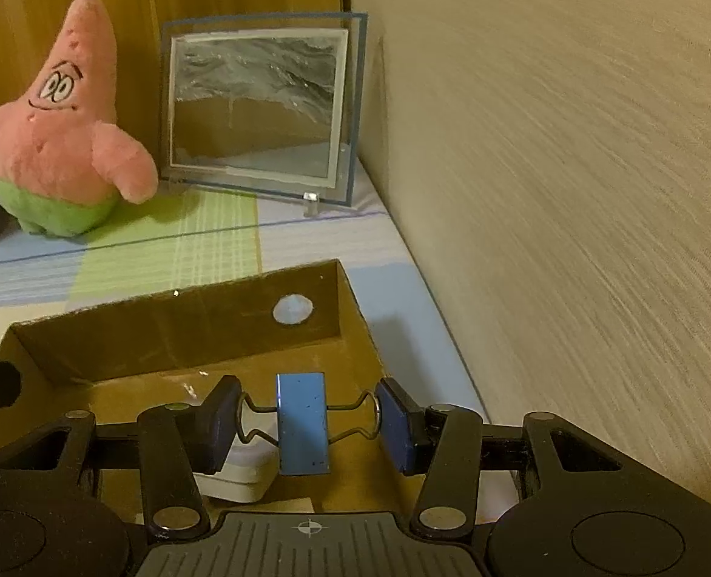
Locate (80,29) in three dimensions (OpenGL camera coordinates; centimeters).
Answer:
(-25.0, 24.4, -31.6)

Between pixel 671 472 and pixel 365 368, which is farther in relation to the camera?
pixel 365 368

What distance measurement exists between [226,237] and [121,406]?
18.4 cm

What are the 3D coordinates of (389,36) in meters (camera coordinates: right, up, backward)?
(0.032, 0.205, -0.332)

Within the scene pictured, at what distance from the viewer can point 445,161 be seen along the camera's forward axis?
280 millimetres

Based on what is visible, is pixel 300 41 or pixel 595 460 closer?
pixel 595 460

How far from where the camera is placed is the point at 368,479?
22.6cm

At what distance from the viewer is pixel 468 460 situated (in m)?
0.076

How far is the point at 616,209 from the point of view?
137mm

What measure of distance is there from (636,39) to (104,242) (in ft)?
1.419

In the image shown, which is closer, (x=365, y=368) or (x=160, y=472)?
(x=160, y=472)

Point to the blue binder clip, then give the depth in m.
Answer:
[303, 423], 0.148 m

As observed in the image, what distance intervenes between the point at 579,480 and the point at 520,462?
0.072 ft

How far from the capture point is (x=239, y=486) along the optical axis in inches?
7.12

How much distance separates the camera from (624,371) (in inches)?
5.60

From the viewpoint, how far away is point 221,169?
42.5cm

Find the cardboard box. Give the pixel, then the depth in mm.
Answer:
(165,326), 254 mm

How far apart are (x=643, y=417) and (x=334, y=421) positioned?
16.8 centimetres

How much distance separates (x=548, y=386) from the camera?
197 millimetres
